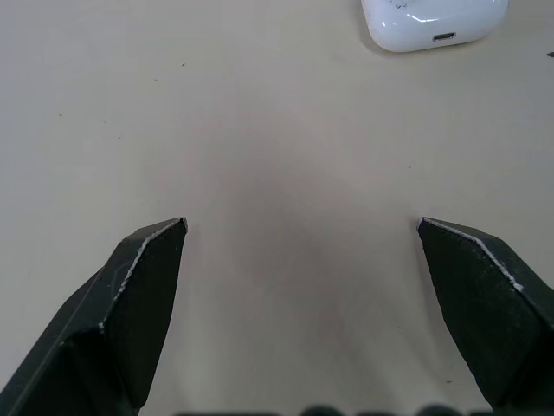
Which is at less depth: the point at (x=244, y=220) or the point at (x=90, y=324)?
the point at (x=90, y=324)
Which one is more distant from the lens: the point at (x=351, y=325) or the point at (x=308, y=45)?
the point at (x=308, y=45)
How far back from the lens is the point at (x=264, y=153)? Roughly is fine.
12 cm
